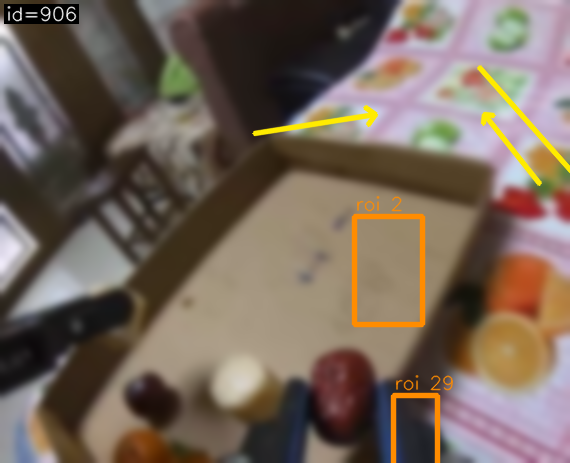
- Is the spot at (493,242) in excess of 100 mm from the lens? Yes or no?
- yes
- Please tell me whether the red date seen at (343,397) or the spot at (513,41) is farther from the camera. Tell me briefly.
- The spot at (513,41), it's more distant.
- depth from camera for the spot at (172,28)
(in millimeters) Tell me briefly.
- Approximately 1187 mm.
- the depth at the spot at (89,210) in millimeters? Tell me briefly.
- 1666 mm, roughly.
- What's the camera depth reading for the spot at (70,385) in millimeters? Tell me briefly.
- It's 247 mm away.
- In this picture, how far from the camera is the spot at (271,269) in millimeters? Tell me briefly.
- Approximately 276 mm.
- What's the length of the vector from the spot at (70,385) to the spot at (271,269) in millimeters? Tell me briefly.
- It's about 178 mm.
